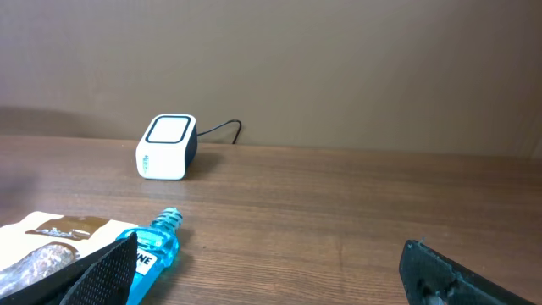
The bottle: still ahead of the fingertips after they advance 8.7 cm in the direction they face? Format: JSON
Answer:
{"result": true}
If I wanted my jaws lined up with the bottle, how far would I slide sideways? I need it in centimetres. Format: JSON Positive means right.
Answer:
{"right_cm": -12.6}
